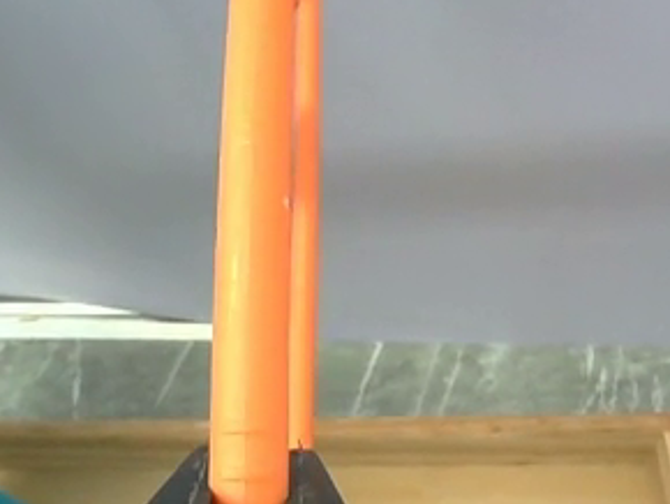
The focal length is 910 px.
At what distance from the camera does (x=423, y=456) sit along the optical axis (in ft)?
2.066

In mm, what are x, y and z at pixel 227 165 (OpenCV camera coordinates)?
(-16, -12, 135)

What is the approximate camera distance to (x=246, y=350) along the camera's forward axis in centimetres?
12.3

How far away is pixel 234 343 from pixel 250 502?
0.071 ft

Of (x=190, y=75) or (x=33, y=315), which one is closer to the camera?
(x=190, y=75)

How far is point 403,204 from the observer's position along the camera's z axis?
2.033ft

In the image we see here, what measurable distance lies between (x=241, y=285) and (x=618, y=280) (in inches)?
22.82

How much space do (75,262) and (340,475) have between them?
267 millimetres

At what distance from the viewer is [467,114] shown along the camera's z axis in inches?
21.92

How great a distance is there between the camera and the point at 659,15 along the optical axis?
1.631 ft

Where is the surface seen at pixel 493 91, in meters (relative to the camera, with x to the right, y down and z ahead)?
(0.091, -0.091, 0.543)

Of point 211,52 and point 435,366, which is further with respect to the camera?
point 435,366

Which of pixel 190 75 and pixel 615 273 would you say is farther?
pixel 615 273

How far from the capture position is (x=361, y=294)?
69.5 centimetres

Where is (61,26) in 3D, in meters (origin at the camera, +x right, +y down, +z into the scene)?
(-0.159, -0.130, 0.535)

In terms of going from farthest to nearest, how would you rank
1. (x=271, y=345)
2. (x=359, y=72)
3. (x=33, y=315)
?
(x=33, y=315) > (x=359, y=72) > (x=271, y=345)

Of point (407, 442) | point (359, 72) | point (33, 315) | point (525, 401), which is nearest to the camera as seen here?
point (359, 72)

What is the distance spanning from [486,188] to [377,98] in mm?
102

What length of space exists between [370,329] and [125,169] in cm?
23.1

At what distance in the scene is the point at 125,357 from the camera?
711 millimetres

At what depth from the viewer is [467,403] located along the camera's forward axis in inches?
26.71

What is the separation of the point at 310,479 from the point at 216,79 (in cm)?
46.3

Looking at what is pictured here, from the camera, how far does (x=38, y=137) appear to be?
23.85 inches
